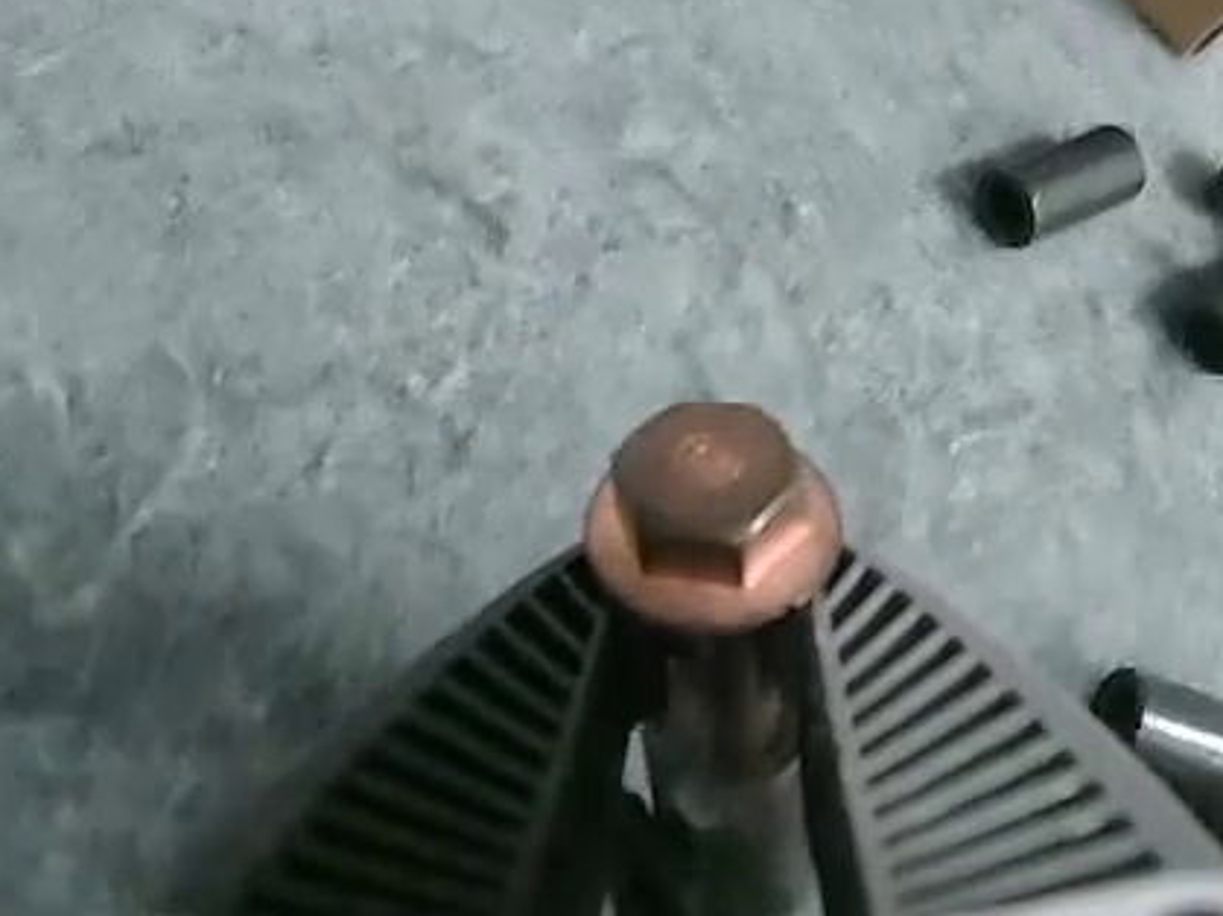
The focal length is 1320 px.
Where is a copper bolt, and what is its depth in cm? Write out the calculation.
Pixel: (713, 523)
Opposite edges: (633, 435), (783, 613)
Size in the image = √((783 - 633)² + (613 - 435)²) = 233 px
Physical size ≈ 2.1 cm
Depth = focal length · physical size / size in the image = 1320 · 2.1 / 233 = 11.9 cm
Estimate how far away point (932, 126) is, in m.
0.28
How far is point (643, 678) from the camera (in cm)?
11.9
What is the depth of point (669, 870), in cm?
13.7
